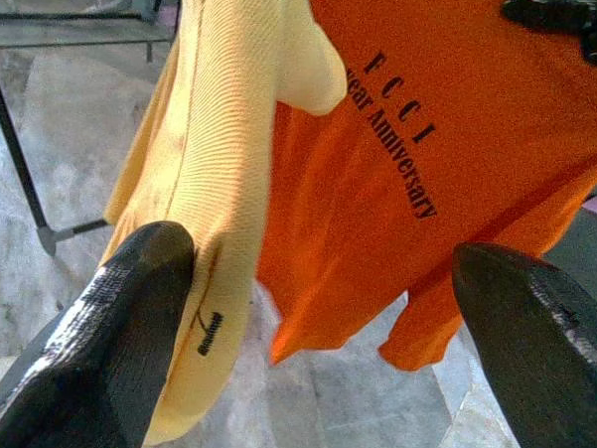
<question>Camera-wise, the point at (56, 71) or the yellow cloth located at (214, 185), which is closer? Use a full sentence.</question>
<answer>Comparing how far the point at (56, 71) and the yellow cloth located at (214, 185) are from the camera, the nearer is the yellow cloth located at (214, 185).</answer>
